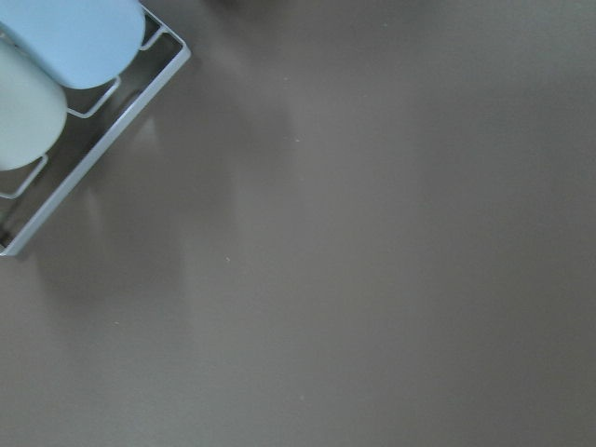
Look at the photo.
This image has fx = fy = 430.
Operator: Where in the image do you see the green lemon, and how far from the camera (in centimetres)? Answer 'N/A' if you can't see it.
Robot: N/A
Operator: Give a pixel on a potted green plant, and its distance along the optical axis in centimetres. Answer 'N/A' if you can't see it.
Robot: N/A
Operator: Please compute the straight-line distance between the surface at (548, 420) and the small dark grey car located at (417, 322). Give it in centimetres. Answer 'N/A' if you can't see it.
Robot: N/A
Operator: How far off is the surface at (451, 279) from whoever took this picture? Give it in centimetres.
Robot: 33.8 centimeters
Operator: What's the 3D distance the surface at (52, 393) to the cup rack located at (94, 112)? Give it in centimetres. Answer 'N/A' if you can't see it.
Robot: 23.3 centimeters
